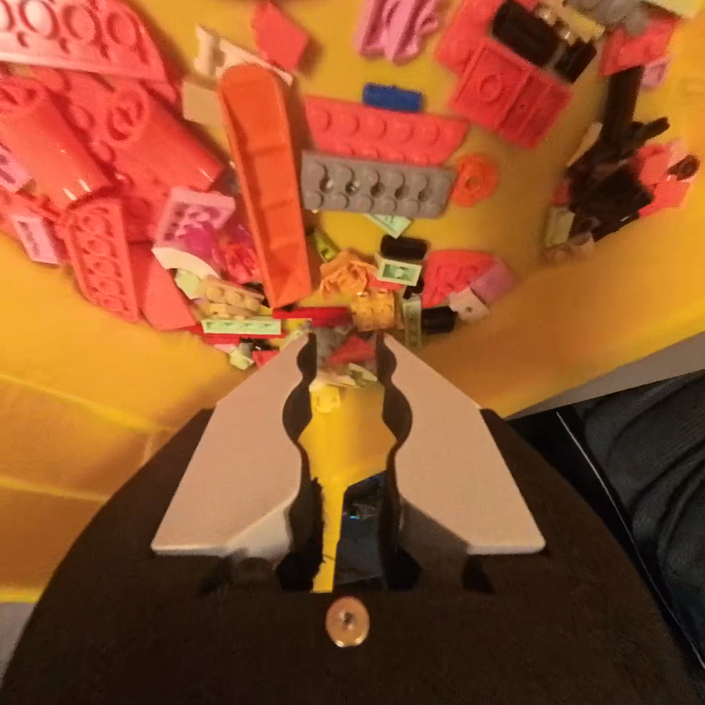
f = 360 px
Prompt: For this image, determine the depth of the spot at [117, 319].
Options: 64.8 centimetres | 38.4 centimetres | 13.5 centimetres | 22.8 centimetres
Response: 13.5 centimetres

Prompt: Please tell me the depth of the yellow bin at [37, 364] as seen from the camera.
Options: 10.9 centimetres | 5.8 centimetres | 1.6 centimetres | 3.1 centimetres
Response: 10.9 centimetres

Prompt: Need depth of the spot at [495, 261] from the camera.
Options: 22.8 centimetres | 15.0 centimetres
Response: 15.0 centimetres

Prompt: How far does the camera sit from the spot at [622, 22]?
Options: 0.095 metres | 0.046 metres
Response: 0.095 metres

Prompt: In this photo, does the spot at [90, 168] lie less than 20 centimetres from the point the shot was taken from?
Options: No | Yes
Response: Yes

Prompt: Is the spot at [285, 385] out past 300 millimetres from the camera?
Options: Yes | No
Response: No

